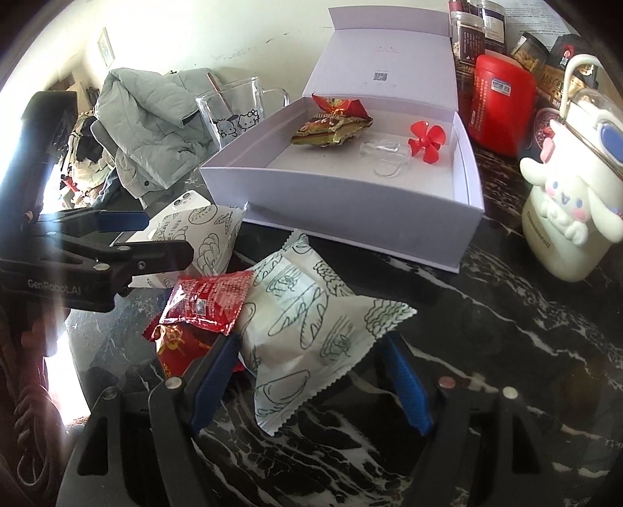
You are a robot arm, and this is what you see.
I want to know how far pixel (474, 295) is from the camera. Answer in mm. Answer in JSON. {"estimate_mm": 141}
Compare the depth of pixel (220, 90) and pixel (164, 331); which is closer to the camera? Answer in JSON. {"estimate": "pixel (164, 331)"}
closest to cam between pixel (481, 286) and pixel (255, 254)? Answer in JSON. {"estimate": "pixel (481, 286)"}
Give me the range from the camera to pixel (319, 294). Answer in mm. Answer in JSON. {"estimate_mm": 104}
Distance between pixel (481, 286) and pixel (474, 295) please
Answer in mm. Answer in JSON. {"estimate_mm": 12}
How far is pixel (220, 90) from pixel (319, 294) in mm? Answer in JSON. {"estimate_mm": 327}
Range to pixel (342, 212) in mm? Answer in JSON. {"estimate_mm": 161}
